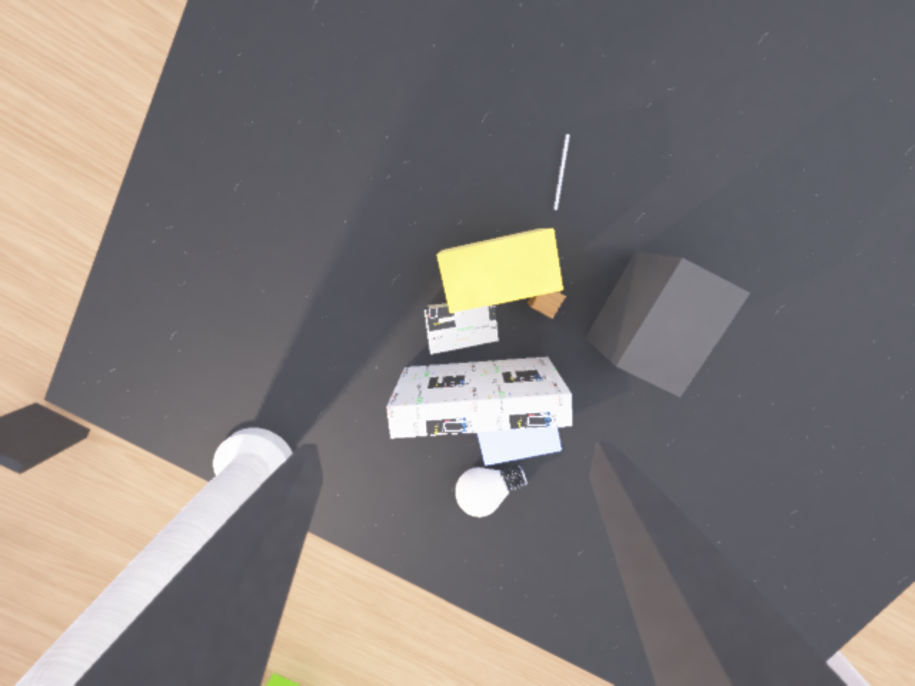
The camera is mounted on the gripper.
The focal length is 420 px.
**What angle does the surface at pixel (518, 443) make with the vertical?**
90 deg.

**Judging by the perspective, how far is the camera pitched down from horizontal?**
75 deg.

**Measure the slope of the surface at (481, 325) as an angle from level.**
20 deg.

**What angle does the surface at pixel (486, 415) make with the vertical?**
90 deg.

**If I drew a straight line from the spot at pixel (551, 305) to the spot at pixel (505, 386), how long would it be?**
10.2 centimetres.

